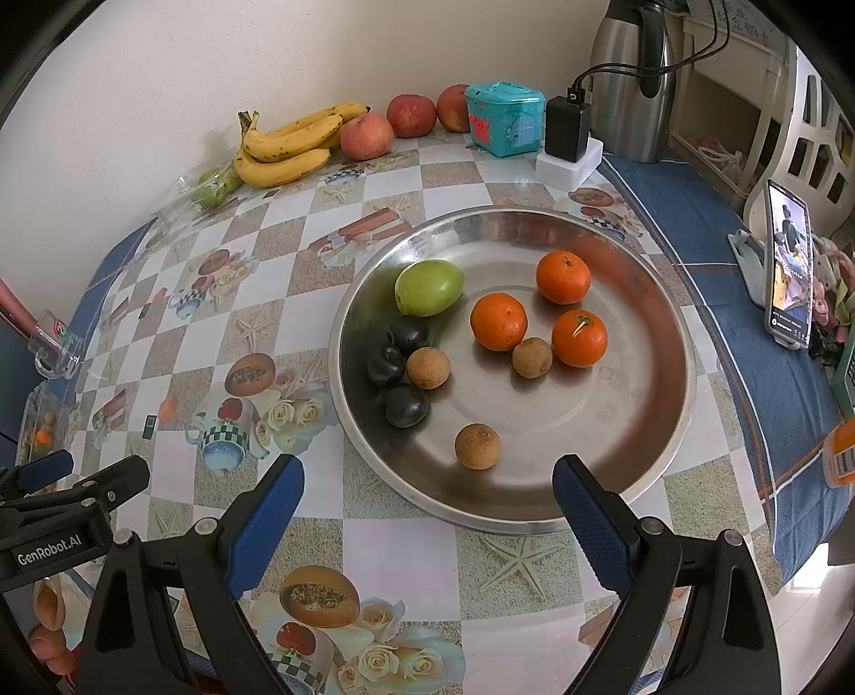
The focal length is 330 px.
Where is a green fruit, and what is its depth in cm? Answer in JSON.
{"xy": [428, 287], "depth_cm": 21.4}
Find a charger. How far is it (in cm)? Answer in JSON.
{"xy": [567, 128], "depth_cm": 23.9}
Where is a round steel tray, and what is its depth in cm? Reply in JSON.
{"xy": [631, 427], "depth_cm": 17.4}
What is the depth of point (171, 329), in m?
0.293
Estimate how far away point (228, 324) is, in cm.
27.4
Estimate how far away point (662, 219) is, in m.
0.259
